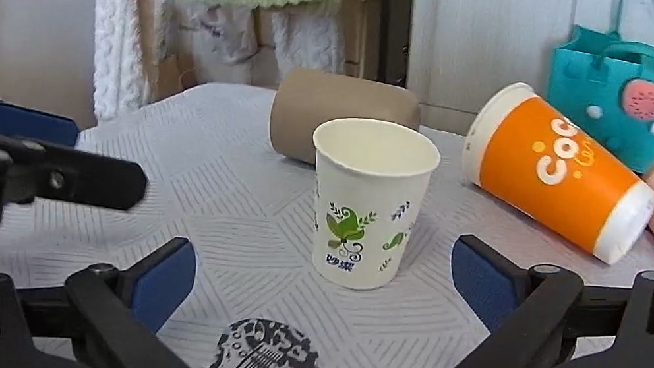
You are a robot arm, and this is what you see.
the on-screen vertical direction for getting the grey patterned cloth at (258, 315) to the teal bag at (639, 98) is up
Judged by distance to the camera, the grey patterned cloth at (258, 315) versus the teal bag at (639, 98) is closer.
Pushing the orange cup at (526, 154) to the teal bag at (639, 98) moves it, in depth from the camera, farther
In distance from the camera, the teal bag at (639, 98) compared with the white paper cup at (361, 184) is farther.
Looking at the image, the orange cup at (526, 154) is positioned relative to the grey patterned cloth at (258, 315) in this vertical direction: up.
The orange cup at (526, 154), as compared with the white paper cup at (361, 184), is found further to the right in the image.
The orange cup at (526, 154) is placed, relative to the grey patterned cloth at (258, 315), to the right in this shot.
